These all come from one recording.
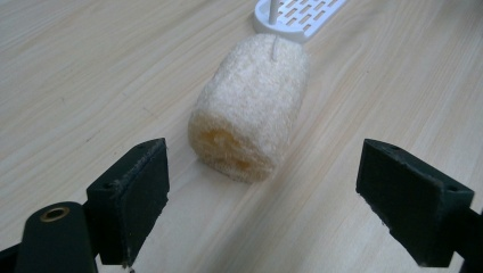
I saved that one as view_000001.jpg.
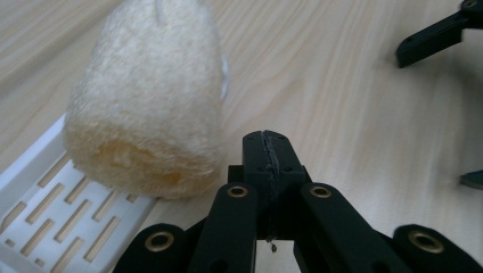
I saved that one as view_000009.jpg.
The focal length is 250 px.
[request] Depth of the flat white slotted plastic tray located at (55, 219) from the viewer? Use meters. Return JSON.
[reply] {"value_m": 0.124}
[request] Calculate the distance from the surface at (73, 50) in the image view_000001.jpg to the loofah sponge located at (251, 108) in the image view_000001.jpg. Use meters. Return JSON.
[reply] {"value_m": 0.215}
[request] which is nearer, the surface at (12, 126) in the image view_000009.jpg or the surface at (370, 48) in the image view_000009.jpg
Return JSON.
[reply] {"value": "surface at (12, 126) in the image view_000009.jpg"}
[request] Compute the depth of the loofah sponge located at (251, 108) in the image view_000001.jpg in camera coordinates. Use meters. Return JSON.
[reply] {"value_m": 0.133}
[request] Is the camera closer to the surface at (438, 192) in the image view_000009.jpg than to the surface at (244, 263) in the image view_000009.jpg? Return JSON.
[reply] {"value": false}
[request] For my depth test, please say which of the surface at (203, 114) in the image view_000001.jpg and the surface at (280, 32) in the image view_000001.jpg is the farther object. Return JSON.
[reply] {"value": "surface at (280, 32) in the image view_000001.jpg"}
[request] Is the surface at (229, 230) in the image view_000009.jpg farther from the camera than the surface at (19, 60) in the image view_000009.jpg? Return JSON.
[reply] {"value": false}
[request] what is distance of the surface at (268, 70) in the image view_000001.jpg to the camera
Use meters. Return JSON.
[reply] {"value_m": 0.150}
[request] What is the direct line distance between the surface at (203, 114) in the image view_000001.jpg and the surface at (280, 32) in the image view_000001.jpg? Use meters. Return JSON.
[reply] {"value_m": 0.149}
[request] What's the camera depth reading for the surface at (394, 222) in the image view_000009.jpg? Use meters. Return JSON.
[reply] {"value_m": 0.140}
